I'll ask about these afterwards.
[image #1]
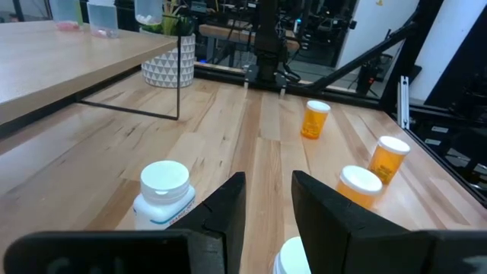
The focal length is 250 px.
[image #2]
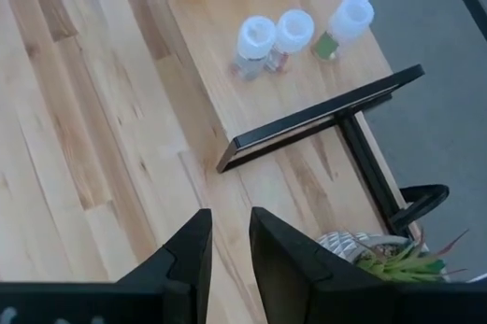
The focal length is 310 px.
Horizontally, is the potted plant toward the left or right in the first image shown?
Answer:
left
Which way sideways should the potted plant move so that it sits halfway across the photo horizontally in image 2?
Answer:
left
